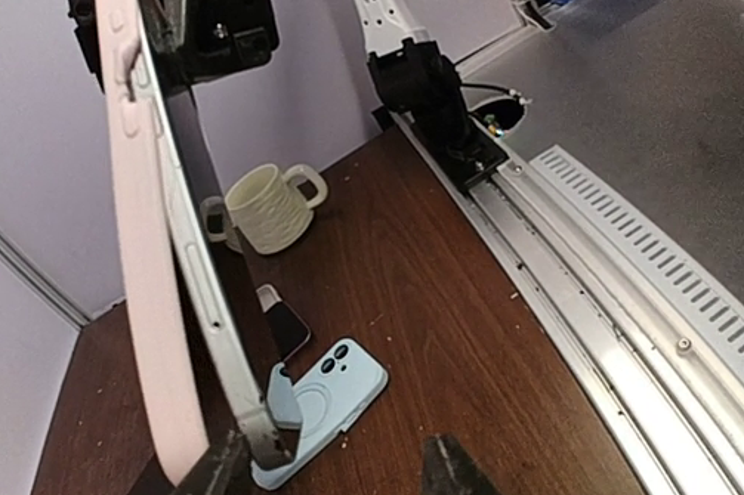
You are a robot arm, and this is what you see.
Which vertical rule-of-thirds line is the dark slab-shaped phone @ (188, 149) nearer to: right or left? left
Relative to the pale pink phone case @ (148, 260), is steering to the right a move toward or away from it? away from
